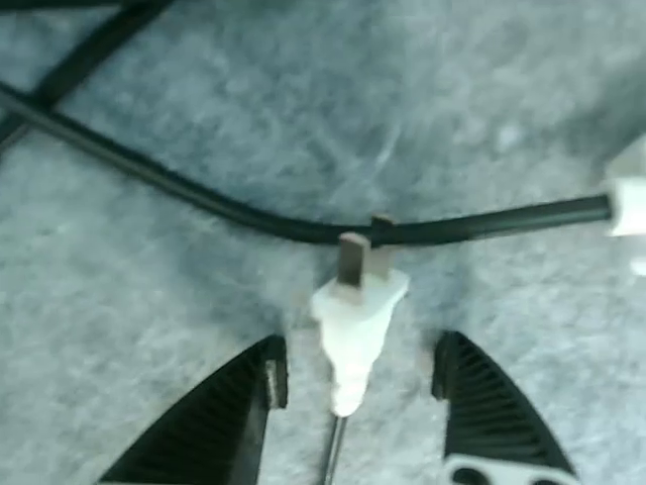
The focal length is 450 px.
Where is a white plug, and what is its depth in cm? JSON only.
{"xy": [353, 307], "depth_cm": 10.7}
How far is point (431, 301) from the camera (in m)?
0.115
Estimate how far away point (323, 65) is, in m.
0.093
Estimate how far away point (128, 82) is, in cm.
9.3
